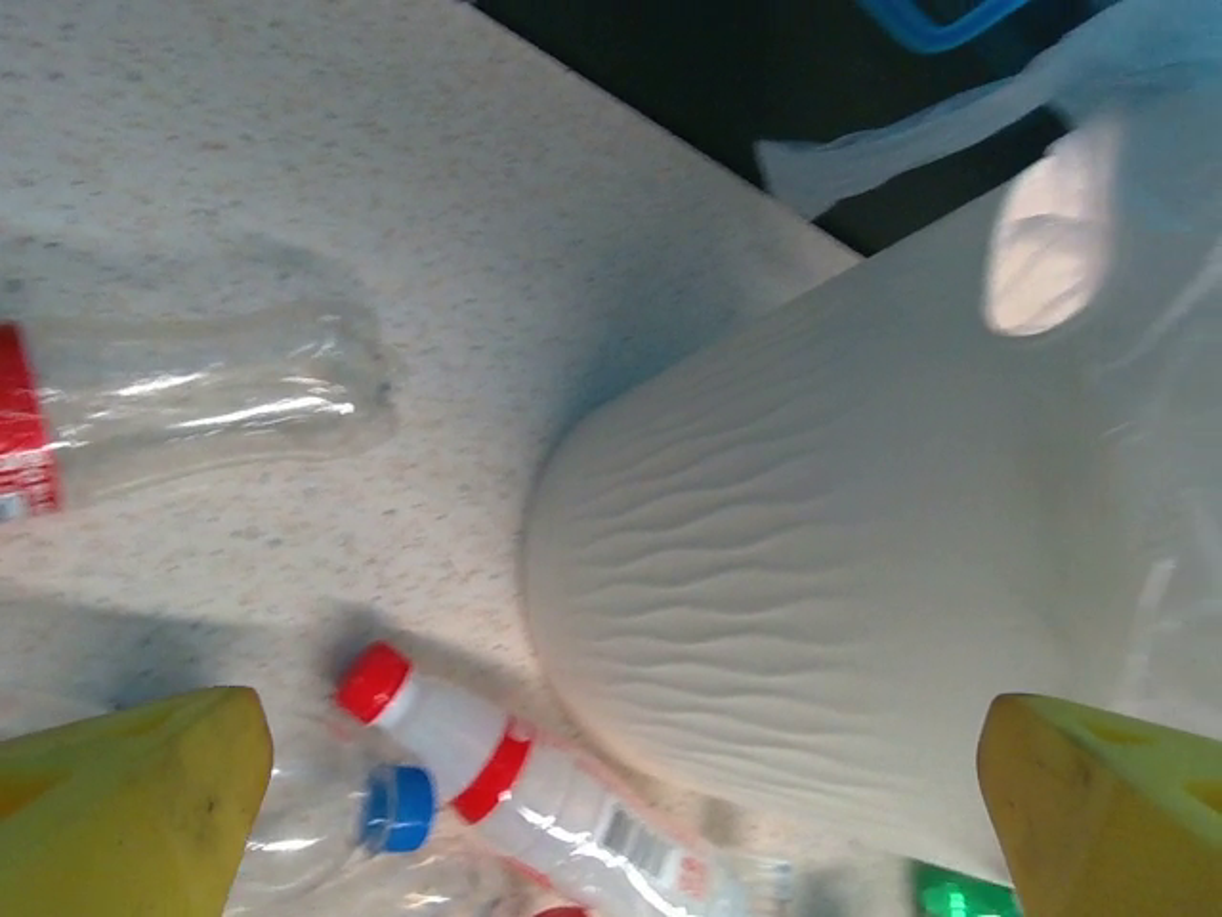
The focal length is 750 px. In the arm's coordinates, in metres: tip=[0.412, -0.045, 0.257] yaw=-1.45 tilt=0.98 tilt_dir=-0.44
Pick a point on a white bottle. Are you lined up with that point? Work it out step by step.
White bottle: pixel (537, 797)
Where the gripper would land, going straight down: (217, 700)
Offset right in the picture ≈ 0.114 m
Offset up in the picture ≈ -0.035 m
Picture right, in the arm's axes = (cos(yaw), sin(yaw)) = (cos(-1.45), sin(-1.45)) = (0.121, -0.993)
Picture up, in the arm's axes = (-sin(yaw), cos(yaw)) = (0.993, 0.121)
Move = offset right × picture right + offset up × picture up = 0.114 × (0.121, -0.993) + (-0.035) × (0.993, 0.121) = (-0.021, -0.117) m
Goal = tip + move = (0.412, -0.045) + (-0.021, -0.117) = (0.391, -0.162) m
Distance to move = √((-0.021)² + (-0.117)²) = 0.119 m
Lined up (within 0.02 m)? 0.119 ≥ 0.02, so no
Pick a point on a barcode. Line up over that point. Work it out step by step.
Barcode: pixel (625, 835)
Where the gripper would land, going straight down: (217, 700)
Offset right in the picture ≈ 0.153 m
Offset up in the picture ≈ -0.052 m
Picture right, in the arm's axes = (cos(yaw), sin(yaw)) = (cos(-1.45), sin(-1.45)) = (0.121, -0.993)
Picture up, in the arm's axes = (-sin(yaw), cos(yaw)) = (0.993, 0.121)
Move = offset right × picture right + offset up × picture up = 0.153 × (0.121, -0.993) + (-0.052) × (0.993, 0.121) = (-0.033, -0.158) m
Goal = tip + move = (0.412, -0.045) + (-0.033, -0.158) = (0.379, -0.203) m
Distance to move = √((-0.033)² + (-0.158)²) = 0.161 m
Lined up before moving (within 0.02 m)? 0.161 ≥ 0.02, so no
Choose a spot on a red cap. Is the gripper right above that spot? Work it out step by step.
Red cap: pixel (371, 682)
Where the gripper would land, going straight down: (217, 700)
Offset right in the picture ≈ 0.049 m
Offset up in the picture ≈ 0.008 m
Picture right, in the arm's axes = (cos(yaw), sin(yaw)) = (cos(-1.45), sin(-1.45)) = (0.121, -0.993)
Picture up, in the arm's axes = (-sin(yaw), cos(yaw)) = (0.993, 0.121)
Move = offset right × picture right + offset up × picture up = 0.049 × (0.121, -0.993) + 0.008 × (0.993, 0.121) = (0.014, -0.048) m
Goal = tip + move = (0.412, -0.045) + (0.014, -0.048) = (0.426, -0.093) m
Distance to move = √(0.014² + (-0.048)²) = 0.050 m
Lined up (within 0.02 m)? 0.050 ≥ 0.02, so no
